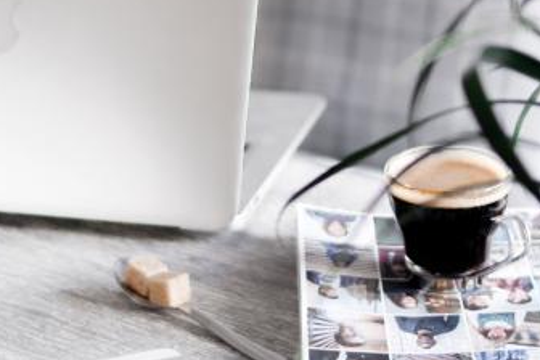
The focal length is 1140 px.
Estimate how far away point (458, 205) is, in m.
0.908
